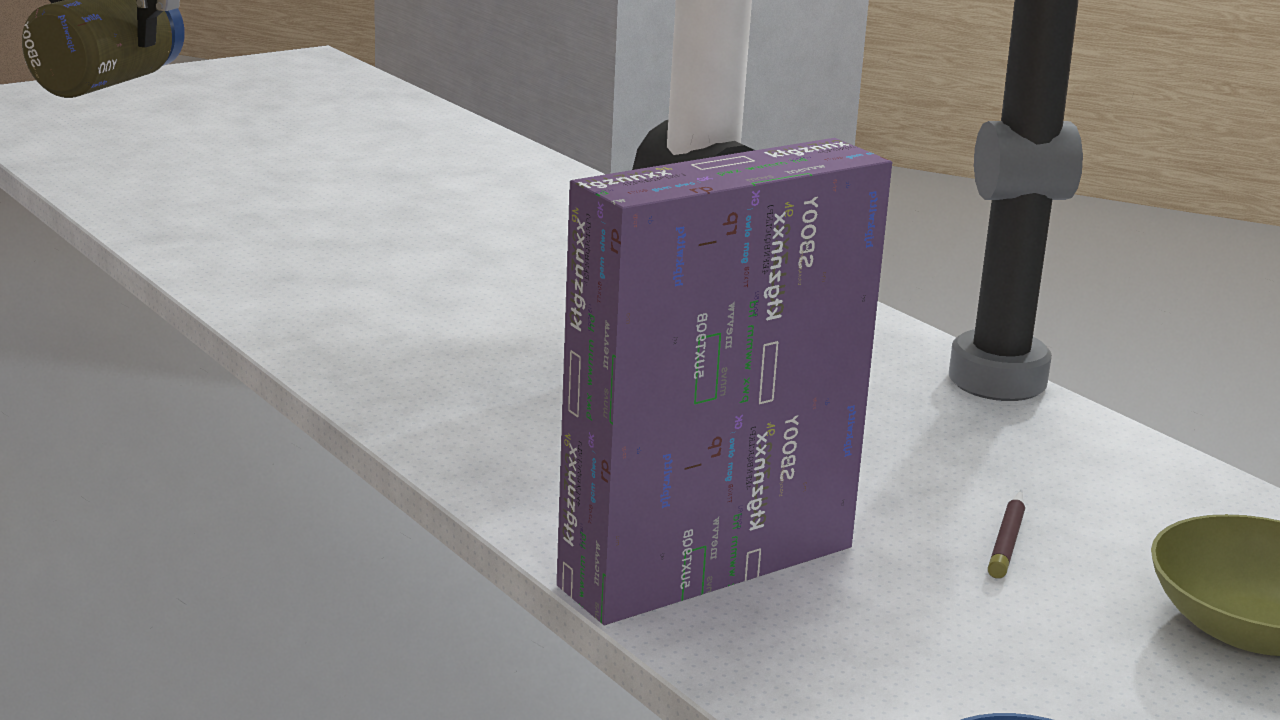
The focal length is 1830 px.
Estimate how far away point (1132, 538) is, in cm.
133.0
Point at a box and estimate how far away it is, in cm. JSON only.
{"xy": [715, 370], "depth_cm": 116.1}
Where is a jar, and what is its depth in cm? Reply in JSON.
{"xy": [95, 45], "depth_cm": 117.3}
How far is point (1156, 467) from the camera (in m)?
1.439
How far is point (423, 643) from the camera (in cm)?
232.2
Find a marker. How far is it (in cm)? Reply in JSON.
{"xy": [1007, 537], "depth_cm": 129.4}
